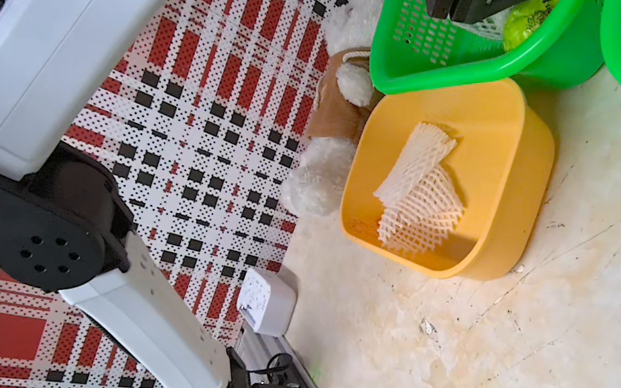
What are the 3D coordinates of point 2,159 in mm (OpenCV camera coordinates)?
(-190, -17, 329)

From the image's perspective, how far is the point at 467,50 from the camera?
1.607ft

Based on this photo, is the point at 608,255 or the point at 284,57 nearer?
the point at 608,255

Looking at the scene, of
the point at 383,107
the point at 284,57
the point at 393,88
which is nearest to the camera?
the point at 393,88

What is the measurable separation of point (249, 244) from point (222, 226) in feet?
0.194

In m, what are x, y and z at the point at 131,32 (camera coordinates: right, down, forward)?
(-0.105, -0.091, 0.312)

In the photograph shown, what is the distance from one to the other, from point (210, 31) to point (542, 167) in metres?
0.608

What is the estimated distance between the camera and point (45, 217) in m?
0.338

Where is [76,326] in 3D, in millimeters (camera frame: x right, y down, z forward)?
(-370, 208, 780)

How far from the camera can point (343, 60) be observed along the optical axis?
0.589m

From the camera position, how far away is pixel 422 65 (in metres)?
0.495

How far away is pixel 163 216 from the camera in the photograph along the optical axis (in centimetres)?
79.4

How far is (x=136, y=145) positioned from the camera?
2.510 feet

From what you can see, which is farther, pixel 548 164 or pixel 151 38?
pixel 151 38

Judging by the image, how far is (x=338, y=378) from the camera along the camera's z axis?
520 millimetres

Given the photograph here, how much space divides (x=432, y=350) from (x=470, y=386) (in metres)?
0.060

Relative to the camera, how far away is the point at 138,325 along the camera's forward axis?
1.366ft

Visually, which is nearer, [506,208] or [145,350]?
[506,208]

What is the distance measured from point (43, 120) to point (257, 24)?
1.745 feet

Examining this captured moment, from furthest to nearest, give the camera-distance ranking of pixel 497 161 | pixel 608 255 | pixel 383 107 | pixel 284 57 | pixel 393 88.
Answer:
pixel 284 57, pixel 383 107, pixel 393 88, pixel 497 161, pixel 608 255

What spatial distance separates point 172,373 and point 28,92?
0.865ft

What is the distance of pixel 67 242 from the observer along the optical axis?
35.0 centimetres

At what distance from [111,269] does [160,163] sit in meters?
0.418
